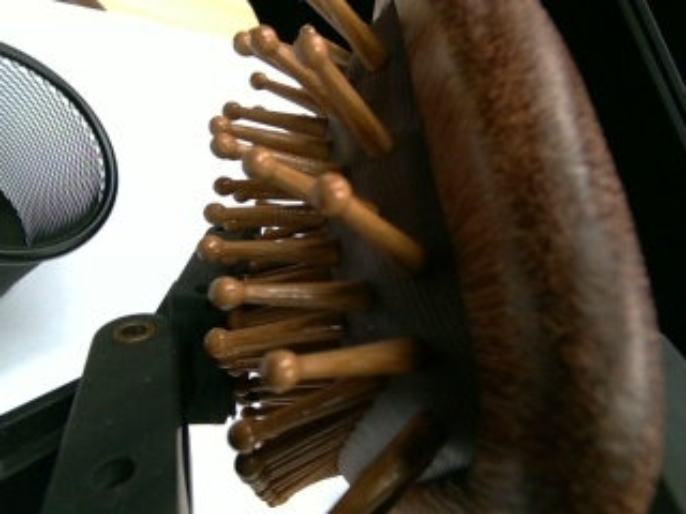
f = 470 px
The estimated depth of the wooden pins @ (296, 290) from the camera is 7.9 centimeters.
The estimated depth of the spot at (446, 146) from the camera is 5.9 centimeters.
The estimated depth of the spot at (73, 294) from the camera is 26.1 centimeters.
